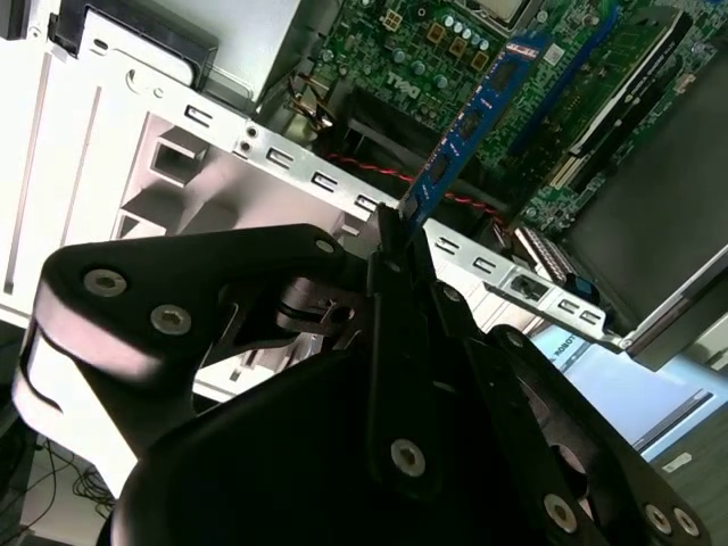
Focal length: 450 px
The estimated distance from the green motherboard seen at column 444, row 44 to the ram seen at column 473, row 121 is 21 cm.
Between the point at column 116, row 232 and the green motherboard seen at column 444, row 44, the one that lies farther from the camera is the point at column 116, row 232.
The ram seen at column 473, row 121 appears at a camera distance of 14 cm.
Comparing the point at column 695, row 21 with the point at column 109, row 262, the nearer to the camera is the point at column 109, row 262.
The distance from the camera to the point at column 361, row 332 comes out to 10 cm.
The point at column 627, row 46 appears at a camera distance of 27 cm.
